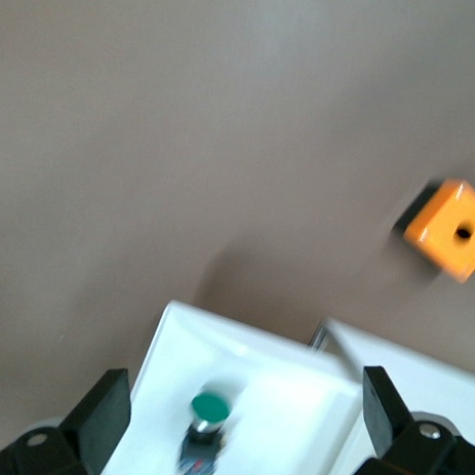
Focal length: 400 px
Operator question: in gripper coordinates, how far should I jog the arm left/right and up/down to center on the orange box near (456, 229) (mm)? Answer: Right 206 mm / up 31 mm
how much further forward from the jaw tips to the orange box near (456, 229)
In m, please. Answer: Approx. 0.255 m
